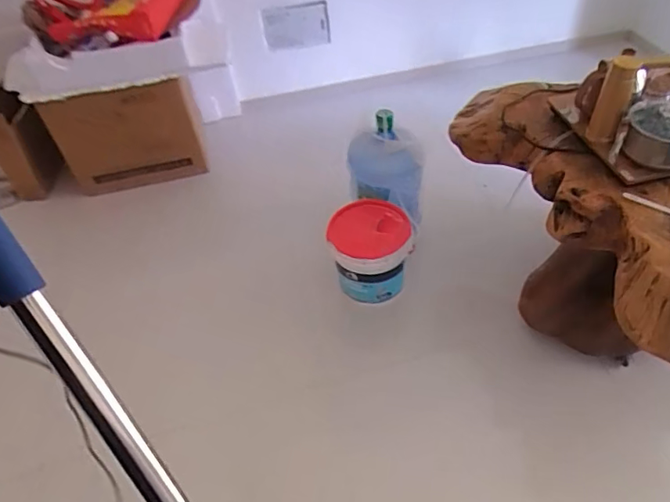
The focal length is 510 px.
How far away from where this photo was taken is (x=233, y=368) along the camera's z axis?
7.352ft

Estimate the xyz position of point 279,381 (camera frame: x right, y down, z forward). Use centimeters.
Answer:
(-22.4, 53.6, 214.0)

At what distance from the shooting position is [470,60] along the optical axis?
2.71 meters

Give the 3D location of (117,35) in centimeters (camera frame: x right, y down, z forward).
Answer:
(-71.8, -71.7, 177.0)

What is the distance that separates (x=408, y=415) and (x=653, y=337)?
101.4 centimetres

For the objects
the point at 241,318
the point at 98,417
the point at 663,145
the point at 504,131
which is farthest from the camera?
the point at 241,318

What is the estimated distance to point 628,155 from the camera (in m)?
1.16

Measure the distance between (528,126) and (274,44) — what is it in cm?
150.6

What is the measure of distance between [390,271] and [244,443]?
0.96 metres

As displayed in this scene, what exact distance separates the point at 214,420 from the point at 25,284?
1855 millimetres

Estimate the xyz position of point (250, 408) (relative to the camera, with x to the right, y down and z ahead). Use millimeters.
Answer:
(-338, 634, 2099)

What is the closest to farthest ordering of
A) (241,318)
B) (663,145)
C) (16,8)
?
(663,145), (16,8), (241,318)

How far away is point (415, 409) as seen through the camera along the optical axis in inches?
71.58

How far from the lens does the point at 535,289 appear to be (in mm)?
1497

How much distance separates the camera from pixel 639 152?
1140 millimetres

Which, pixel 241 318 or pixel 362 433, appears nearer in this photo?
pixel 362 433

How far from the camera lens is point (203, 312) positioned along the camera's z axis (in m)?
2.39

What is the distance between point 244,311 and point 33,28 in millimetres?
1330

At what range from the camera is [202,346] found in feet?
7.54

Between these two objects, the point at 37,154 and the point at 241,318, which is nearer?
the point at 37,154

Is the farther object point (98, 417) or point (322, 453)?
point (322, 453)

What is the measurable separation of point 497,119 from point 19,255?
1.30 metres

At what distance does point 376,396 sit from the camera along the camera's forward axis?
6.232 feet
